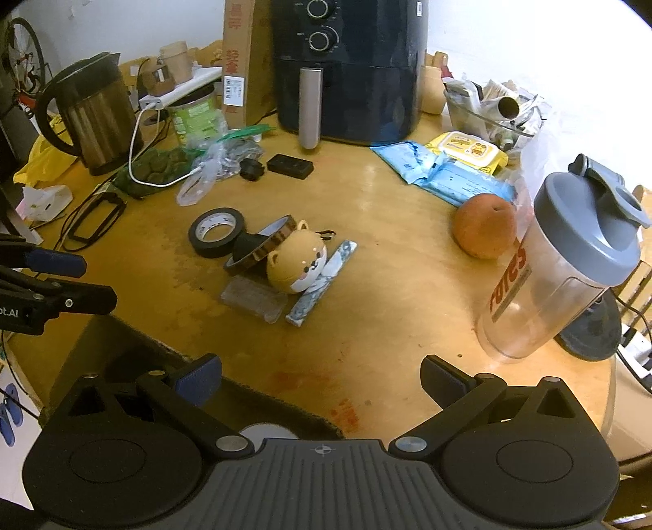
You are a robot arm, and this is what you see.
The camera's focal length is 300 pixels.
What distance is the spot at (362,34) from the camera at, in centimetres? 32.3 centimetres.
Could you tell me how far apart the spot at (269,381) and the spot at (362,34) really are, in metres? 0.458 metres.
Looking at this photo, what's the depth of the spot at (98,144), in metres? 0.477 metres.
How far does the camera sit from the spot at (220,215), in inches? 14.8 inches.
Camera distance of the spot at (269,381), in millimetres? 264 millimetres.
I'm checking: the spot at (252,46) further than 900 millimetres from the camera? No.
